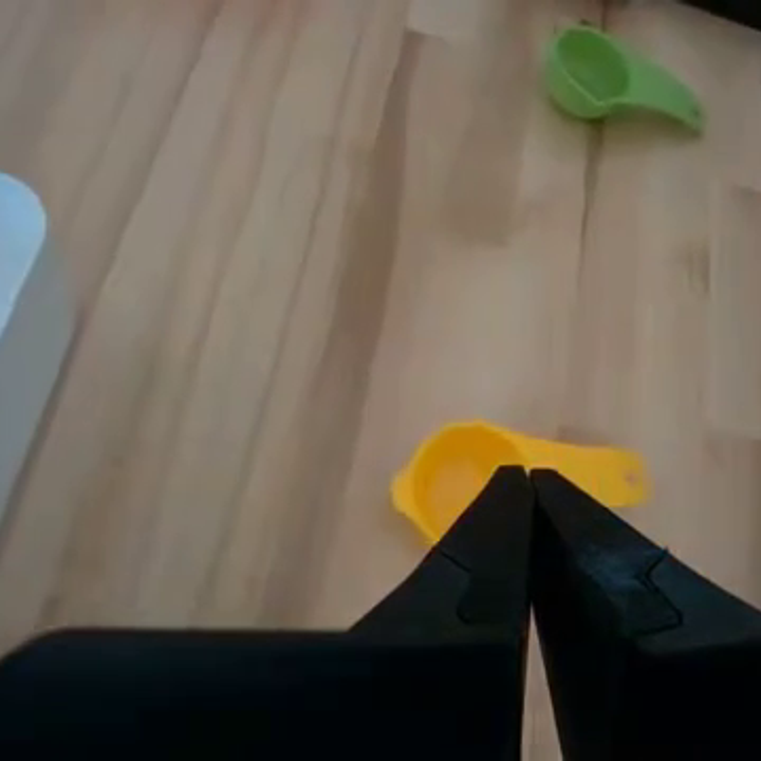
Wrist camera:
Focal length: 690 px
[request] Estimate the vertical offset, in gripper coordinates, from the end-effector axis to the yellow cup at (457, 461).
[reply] 99 millimeters down.
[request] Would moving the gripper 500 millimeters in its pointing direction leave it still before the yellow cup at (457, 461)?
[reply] No.
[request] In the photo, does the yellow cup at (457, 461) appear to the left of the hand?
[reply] Yes.
